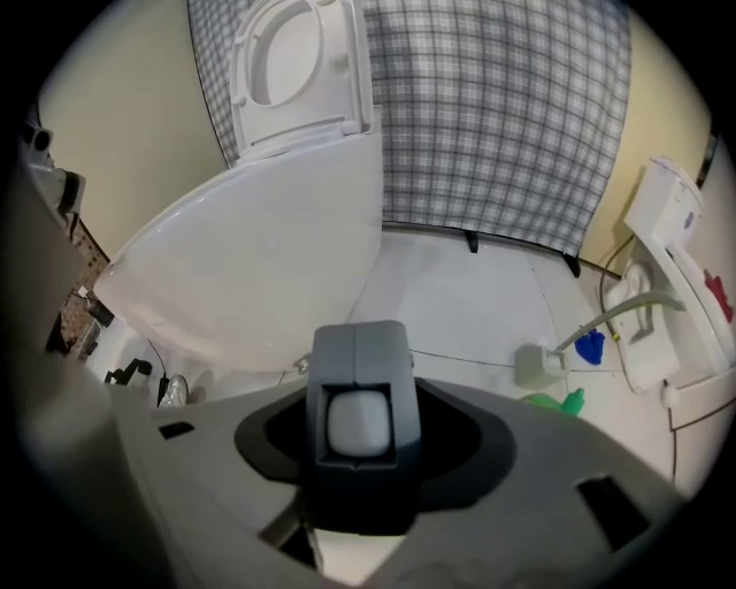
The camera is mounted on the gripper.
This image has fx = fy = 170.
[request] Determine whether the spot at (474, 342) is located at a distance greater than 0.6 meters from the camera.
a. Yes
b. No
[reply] b.
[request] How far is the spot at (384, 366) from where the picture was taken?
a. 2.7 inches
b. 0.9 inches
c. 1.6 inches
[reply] a.
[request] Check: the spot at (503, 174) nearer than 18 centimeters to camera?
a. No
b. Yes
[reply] a.
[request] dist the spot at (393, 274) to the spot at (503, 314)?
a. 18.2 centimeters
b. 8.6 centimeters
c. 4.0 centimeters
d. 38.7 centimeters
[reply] d.
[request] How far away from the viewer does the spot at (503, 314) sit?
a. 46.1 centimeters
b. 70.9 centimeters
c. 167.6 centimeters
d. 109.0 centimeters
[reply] a.
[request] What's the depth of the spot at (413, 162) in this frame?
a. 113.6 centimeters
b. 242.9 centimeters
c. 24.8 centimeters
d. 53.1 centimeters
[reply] d.
